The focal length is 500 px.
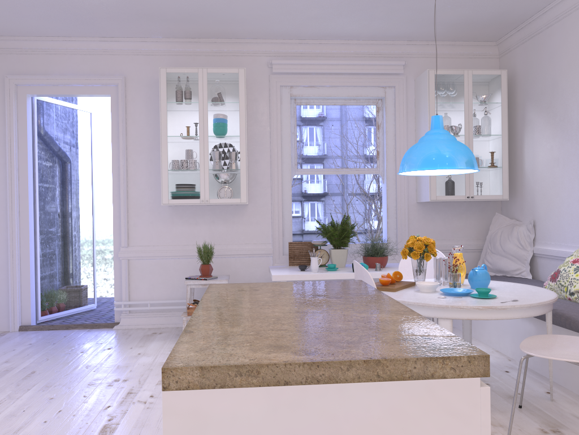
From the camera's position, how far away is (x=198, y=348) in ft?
3.60

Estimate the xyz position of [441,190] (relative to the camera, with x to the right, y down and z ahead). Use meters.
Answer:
(1.52, -0.27, 4.99)

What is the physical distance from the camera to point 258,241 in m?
5.24

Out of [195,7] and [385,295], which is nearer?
[385,295]

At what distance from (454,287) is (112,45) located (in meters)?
4.06

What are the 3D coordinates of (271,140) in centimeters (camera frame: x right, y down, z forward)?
(-19, -80, 522)

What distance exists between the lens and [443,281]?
3403 millimetres

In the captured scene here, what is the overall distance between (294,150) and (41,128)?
272cm

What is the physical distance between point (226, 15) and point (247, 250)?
2.27 m

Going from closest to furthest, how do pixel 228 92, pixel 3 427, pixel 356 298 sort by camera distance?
pixel 356 298 < pixel 3 427 < pixel 228 92

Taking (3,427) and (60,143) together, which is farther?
(60,143)

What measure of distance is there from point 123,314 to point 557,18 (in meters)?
4.93

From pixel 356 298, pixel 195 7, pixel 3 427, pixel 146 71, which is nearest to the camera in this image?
pixel 356 298

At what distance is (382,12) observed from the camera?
4520 millimetres

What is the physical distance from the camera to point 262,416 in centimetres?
98

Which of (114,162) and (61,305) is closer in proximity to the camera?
(114,162)

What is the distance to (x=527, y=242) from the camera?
4.87 metres

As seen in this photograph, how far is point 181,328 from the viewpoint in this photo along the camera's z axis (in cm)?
503

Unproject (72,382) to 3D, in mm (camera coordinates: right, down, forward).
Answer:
(-1499, 1133, 3458)

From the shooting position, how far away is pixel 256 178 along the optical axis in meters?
5.23

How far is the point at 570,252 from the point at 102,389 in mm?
3832

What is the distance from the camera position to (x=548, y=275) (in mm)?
4614

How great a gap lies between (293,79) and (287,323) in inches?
168
